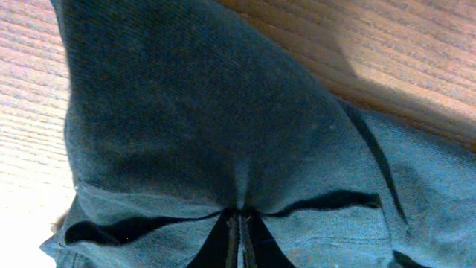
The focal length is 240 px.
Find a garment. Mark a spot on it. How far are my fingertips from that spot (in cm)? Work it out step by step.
Where the fingertips would meet: pixel (236, 220), depth ≈ 9.5 cm
Garment: pixel (233, 166), depth ≈ 9.1 cm
Forward = object depth - fingertip depth = 9.1 - 9.5 = -0.4 cm
Right of the fingertips ≈ -0.1 cm
Down from the fingertips ≈ -2.2 cm
Straight-line distance = √(forward² + right² + down²) = √((-0.4)² + (-0.1)² + (-2.2)²) = 2.2 cm
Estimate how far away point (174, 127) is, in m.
0.086
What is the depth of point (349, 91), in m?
0.090
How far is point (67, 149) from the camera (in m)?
0.091
